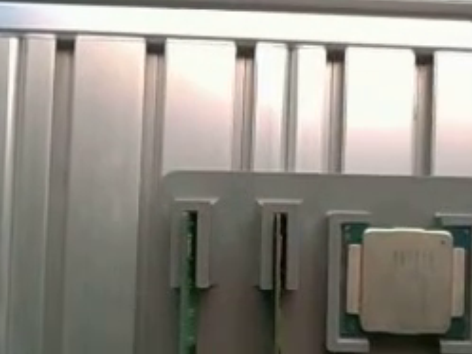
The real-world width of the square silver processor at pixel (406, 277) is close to 38 millimetres.
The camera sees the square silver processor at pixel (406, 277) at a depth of 307 millimetres.
